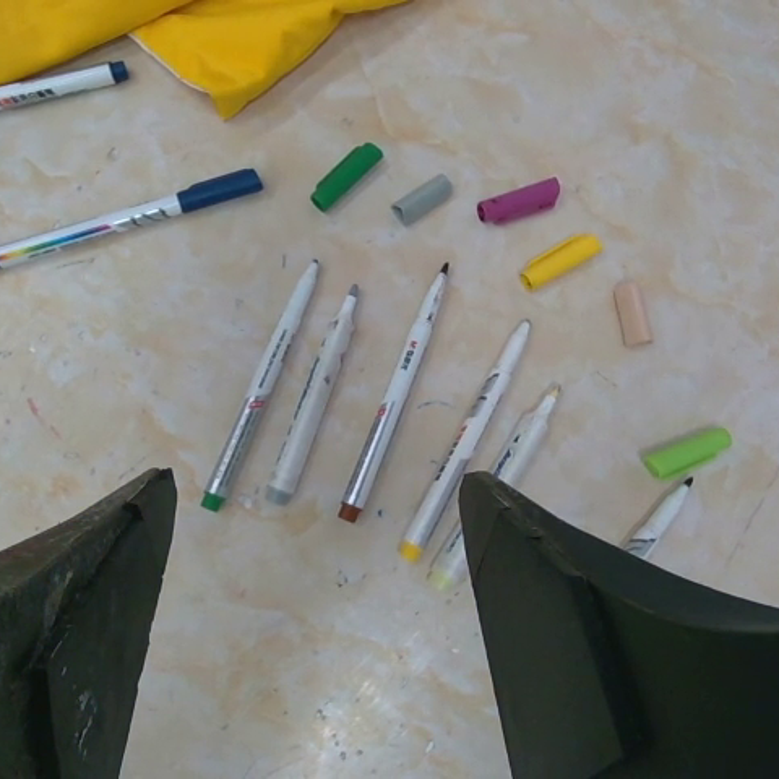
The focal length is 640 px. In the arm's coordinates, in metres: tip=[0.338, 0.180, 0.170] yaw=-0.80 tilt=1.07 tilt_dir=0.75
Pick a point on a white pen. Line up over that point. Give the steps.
White pen: pixel (445, 482)
Where the gripper would land: (309, 501)
Error right in the picture ≈ 0.062 m
Error up in the picture ≈ 0.009 m
Picture right, in the arm's axes = (cos(yaw), sin(yaw)) = (cos(-0.80), sin(-0.80)) = (0.697, -0.717)
Picture up, in the arm's axes = (-sin(yaw), cos(yaw)) = (0.717, 0.697)
Move = error right × picture right + error up × picture up = 0.062 × (0.697, -0.717) + 0.009 × (0.717, 0.697) = (0.050, -0.038) m
New position = tip + move = (0.338, 0.180) + (0.050, -0.038) = (0.388, 0.142) m
Distance to move = √(0.050² + (-0.038)²) = 0.063 m
Lined up before the move (within 0.02 m)? 0.063 ≥ 0.02, so no
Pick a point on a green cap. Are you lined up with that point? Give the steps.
Green cap: pixel (669, 461)
Where the gripper would land: (309, 501)
Error right in the picture ≈ 0.170 m
Error up in the picture ≈ 0.020 m
Picture right, in the arm's axes = (cos(yaw), sin(yaw)) = (cos(-0.80), sin(-0.80)) = (0.697, -0.717)
Picture up, in the arm's axes = (-sin(yaw), cos(yaw)) = (0.717, 0.697)
Move = error right × picture right + error up × picture up = 0.170 × (0.697, -0.717) + 0.020 × (0.717, 0.697) = (0.133, -0.108) m
New position = tip + move = (0.338, 0.180) + (0.133, -0.108) = (0.471, 0.072) m
Distance to move = √(0.133² + (-0.108)²) = 0.171 m
Lined up (within 0.02 m)? 0.171 ≥ 0.02, so no
